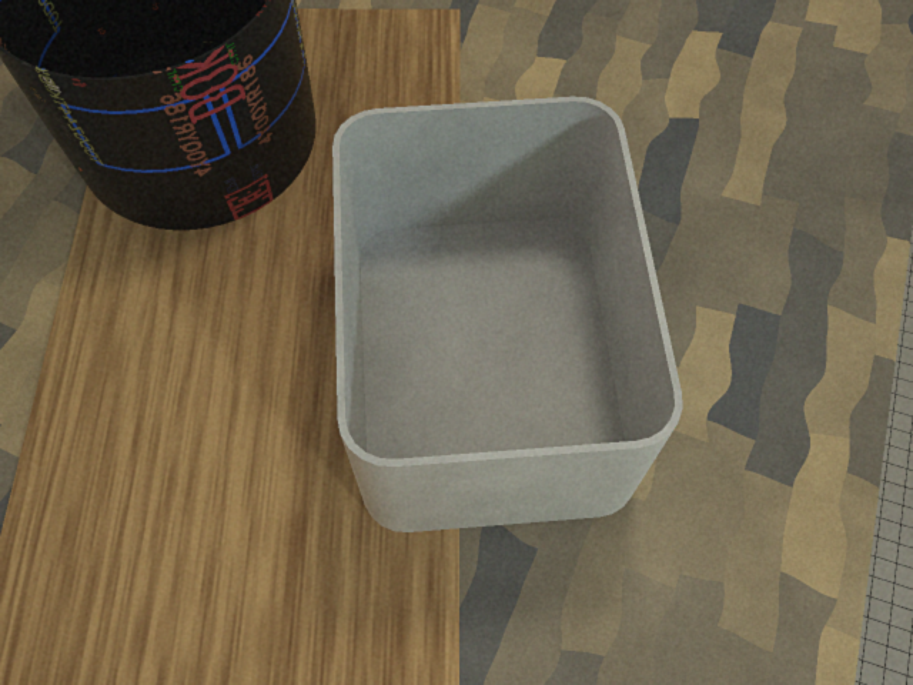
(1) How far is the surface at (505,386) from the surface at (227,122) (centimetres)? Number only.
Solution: 18.3
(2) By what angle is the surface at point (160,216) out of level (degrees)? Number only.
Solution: 88
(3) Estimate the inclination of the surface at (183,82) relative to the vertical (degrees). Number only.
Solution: 0
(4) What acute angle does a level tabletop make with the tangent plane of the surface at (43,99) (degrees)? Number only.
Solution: 89
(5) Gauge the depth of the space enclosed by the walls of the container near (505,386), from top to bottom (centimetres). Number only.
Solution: 9.0
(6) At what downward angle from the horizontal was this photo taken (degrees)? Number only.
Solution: 63
